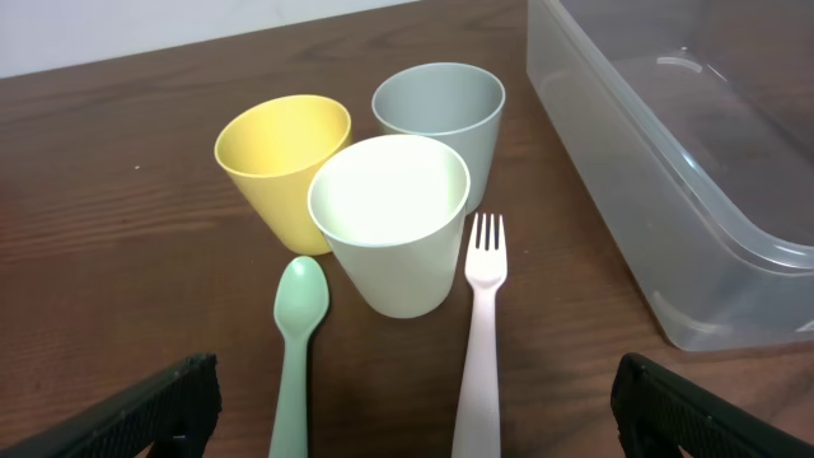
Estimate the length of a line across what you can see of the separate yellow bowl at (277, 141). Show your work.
Physical size ≈ 8.2 cm
Opposite edges: (267, 224), (291, 95)
Size in pixels = √((291 − 267)² + (224 − 95)²) = 131 px
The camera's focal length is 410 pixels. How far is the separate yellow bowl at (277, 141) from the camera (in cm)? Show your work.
Depth = focal length × physical size ÷ size in pixels = 410 × 8.2 ÷ 131 = 25.7 cm
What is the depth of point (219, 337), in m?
0.249
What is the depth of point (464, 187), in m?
0.193
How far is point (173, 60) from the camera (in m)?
0.512
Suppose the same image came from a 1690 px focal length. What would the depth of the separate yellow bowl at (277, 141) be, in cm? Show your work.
Depth = focal length × physical size ÷ size in pixels = 1690 × 8.2 ÷ 131 = 105.8 cm
